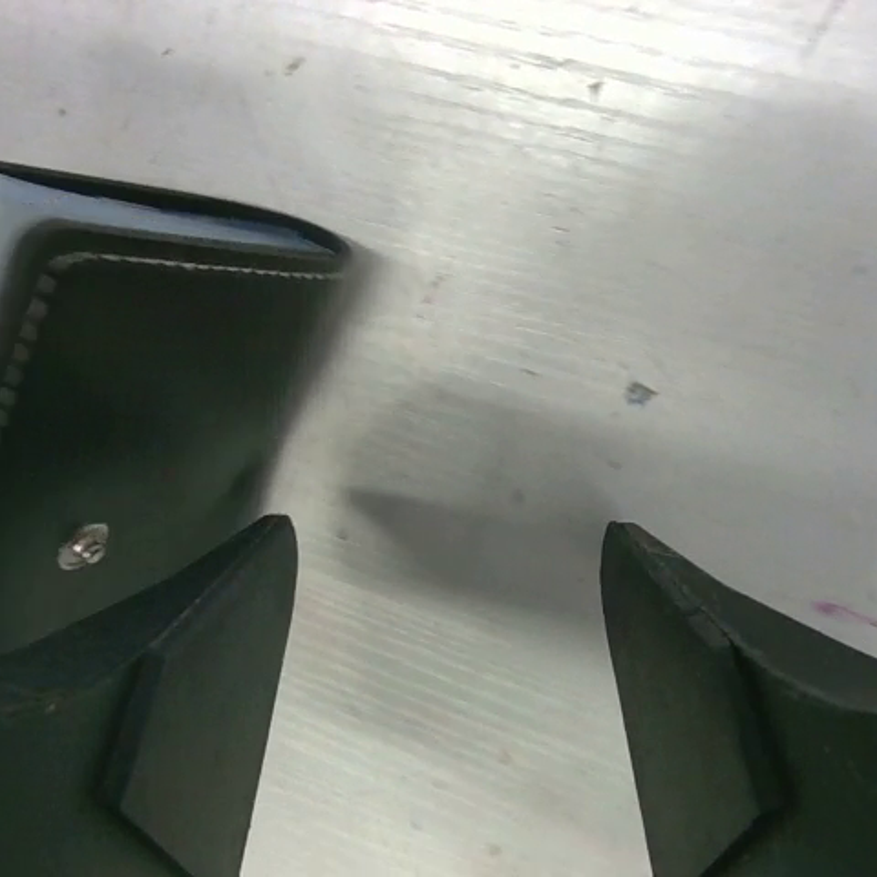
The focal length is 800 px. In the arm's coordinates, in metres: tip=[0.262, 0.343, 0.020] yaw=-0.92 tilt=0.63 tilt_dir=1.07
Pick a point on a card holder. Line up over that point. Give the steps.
Card holder: pixel (158, 327)
Going straight down, the gripper lands at: (463, 510)
Gap right in the picture ≈ -0.034 m
Gap up in the picture ≈ 0.042 m
Picture right, in the arm's axes = (cos(yaw), sin(yaw)) = (cos(-0.92), sin(-0.92)) = (0.606, -0.796)
Picture up, in the arm's axes = (-sin(yaw), cos(yaw)) = (0.796, 0.606)
Move = gap right · picture right + gap up · picture up = -0.034 · (0.606, -0.796) + 0.042 · (0.796, 0.606) = (0.013, 0.053) m
Target = tip + move = (0.262, 0.343) + (0.013, 0.053) = (0.275, 0.396) m
Distance to move = √(0.013² + 0.053²) = 0.055 m
Lined up to begin with (within 0.02 m)? 0.055 ≥ 0.02, so no
